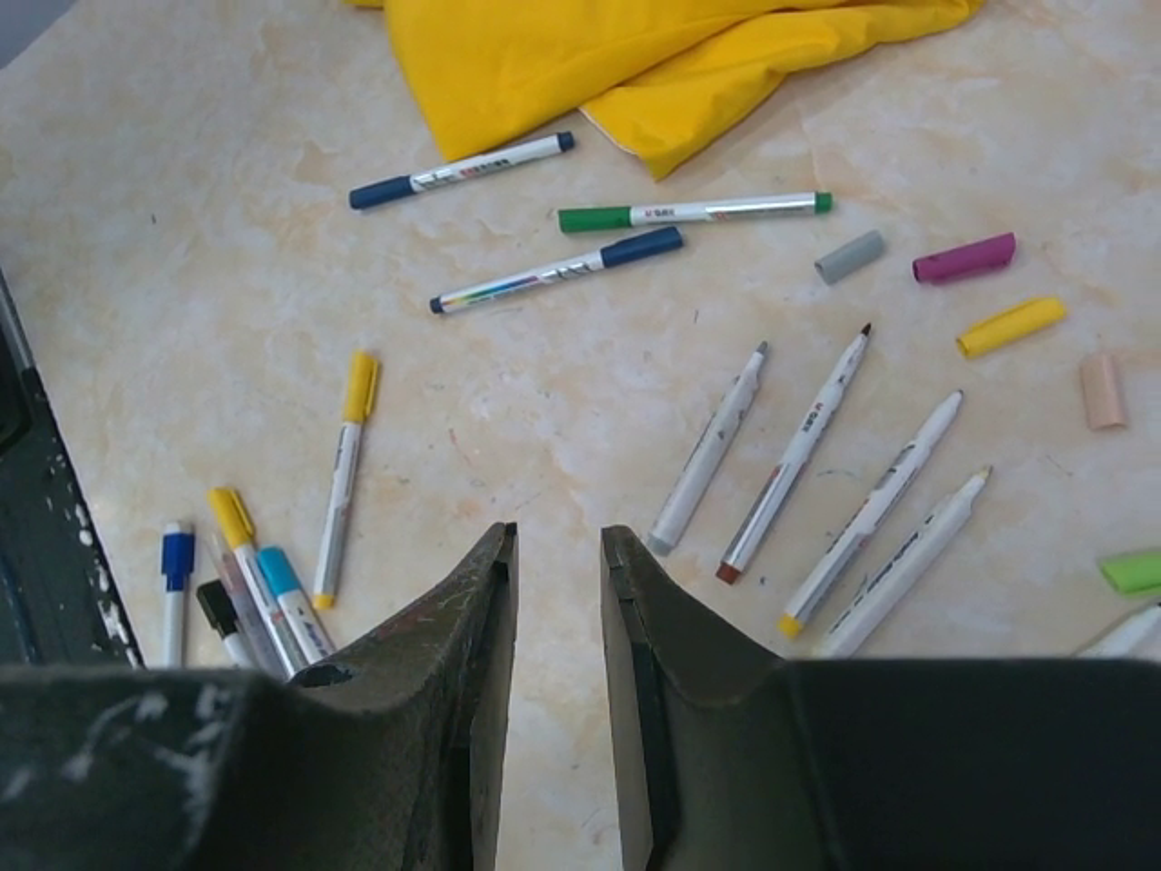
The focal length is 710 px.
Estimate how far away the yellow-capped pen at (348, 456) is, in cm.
38.2
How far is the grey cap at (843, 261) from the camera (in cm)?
31.6
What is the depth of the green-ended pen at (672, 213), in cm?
36.0
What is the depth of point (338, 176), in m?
0.45
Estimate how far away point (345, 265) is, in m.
0.43
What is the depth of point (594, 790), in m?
0.31
